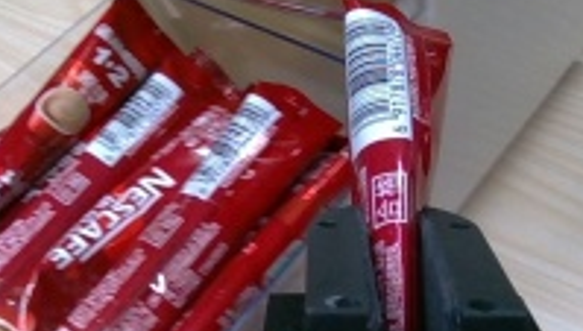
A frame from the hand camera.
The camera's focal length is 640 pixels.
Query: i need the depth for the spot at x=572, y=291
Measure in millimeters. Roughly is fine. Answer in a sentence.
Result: The spot at x=572, y=291 sits about 208 mm away.
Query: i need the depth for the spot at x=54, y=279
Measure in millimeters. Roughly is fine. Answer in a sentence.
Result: The spot at x=54, y=279 sits about 162 mm away.
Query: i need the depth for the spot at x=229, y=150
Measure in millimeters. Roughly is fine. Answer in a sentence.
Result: The spot at x=229, y=150 sits about 168 mm away.
